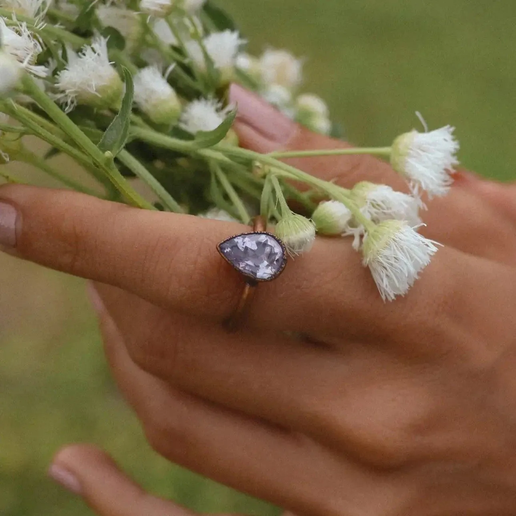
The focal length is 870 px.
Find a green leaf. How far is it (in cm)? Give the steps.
Pixel: (119, 121)
Opposite edges: (111, 153), (130, 73)
Apparent span = sqrt((130 - 111)**2 + (153 - 73)**2) = 82 px
Actual span ~ 1.4 cm
Distance from the camera = focal length * actual span / apparent span = 870 * 1.4 / 82 = 14.9 cm
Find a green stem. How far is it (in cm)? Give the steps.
Pixel: (84, 143)
Opposite edges: (23, 76), (149, 209)
Apparent span = sqrt((149 - 23)**2 + (209 - 76)**2) = 183 px
Actual span ~ 3.1 cm
Distance from the camera = focal length * actual span / apparent span = 870 * 3.1 / 183 = 14.7 cm
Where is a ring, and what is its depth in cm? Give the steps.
Pixel: (253, 262)
Opposite edges: (235, 328), (263, 219)
Apparent span = sqrt((263 - 235)**2 + (328 - 219)**2) = 113 px
Actual span ~ 1.9 cm
Distance from the camera = focal length * actual span / apparent span = 870 * 1.9 / 113 = 14.6 cm
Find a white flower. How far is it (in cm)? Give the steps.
Pixel: (395, 256)
Opposite edges: (391, 300), (399, 220)
Apparent span = sqrt((399 - 391)**2 + (300 - 220)**2) = 80 px
Actual span ~ 1.4 cm
Distance from the camera = focal length * actual span / apparent span = 870 * 1.4 / 80 = 15.2 cm
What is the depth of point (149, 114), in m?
0.170
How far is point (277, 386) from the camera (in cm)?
17.9
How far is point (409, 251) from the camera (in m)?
0.155
